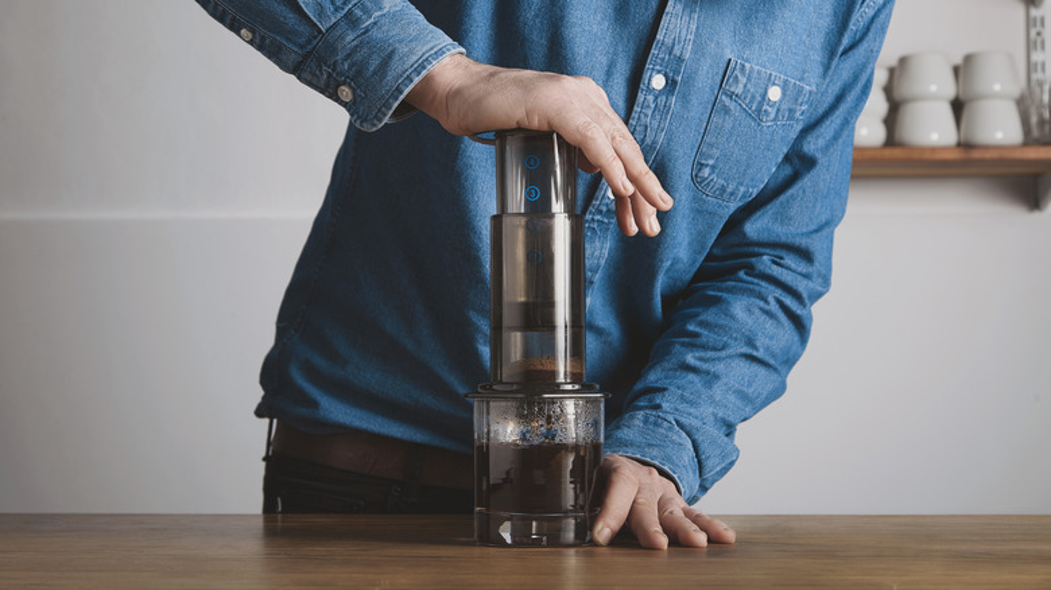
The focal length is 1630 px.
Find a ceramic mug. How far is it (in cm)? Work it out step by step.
Position in the image: (926, 124)
Endpoints: (895, 123), (956, 125)
Size in pixels = √((956 − 895)² + (125 − 123)²) = 61 px
True size ≈ 8.0 cm
Depth = focal length × true size / size in pixels = 1630 × 8.0 / 61 = 213.8 cm
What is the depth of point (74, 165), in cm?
230.3
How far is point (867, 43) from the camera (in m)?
1.36
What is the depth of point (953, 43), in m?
2.30
